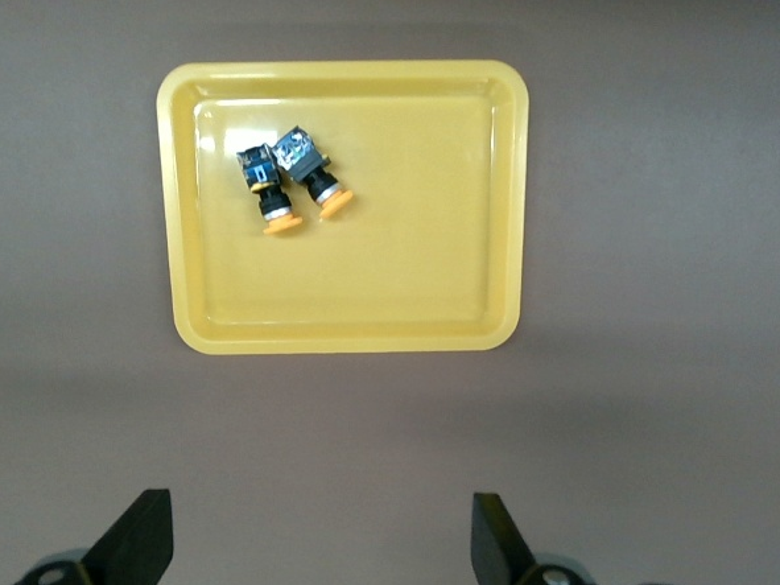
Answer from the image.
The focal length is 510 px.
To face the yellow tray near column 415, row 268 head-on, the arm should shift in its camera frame up.
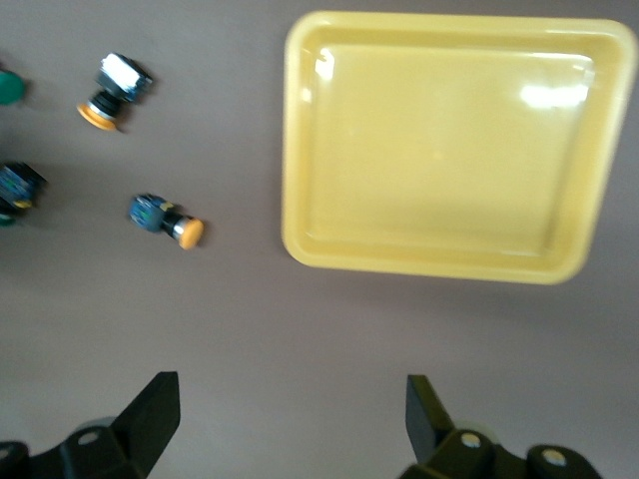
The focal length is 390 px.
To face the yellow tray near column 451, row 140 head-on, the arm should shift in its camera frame up.
